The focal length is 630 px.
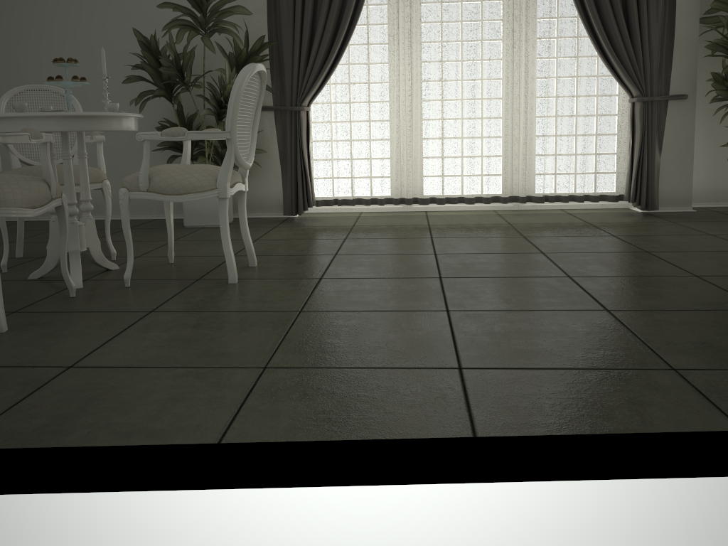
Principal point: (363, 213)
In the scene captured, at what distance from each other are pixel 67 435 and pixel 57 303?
55.0 inches

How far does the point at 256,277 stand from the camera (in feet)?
10.3

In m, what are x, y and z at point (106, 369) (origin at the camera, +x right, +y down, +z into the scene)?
(-0.79, 0.48, 1.92)

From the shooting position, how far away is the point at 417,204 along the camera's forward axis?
18.8 feet

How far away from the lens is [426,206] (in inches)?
225

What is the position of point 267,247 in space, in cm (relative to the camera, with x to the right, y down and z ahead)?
(-62, 21, 403)

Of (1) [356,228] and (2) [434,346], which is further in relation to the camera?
(1) [356,228]

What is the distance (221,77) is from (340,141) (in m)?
1.14

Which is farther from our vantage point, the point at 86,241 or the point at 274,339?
the point at 86,241

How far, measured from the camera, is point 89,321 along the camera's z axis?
244cm

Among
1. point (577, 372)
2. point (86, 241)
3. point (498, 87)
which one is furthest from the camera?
point (498, 87)

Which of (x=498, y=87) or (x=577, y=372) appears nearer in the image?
(x=577, y=372)

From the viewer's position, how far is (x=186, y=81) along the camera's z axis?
4686 mm

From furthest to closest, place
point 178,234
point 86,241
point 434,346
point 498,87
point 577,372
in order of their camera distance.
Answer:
point 498,87, point 178,234, point 86,241, point 434,346, point 577,372

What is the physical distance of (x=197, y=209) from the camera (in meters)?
5.01

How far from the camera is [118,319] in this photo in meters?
2.46

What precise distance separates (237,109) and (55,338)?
126cm

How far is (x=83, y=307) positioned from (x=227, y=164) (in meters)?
0.89

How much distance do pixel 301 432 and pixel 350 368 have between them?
1.38 ft

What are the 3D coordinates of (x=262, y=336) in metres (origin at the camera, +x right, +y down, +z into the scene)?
(-0.36, 0.43, 2.20)

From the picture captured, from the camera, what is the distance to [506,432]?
1.45 metres

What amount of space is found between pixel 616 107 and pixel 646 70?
1.23ft

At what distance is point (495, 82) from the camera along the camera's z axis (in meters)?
5.27
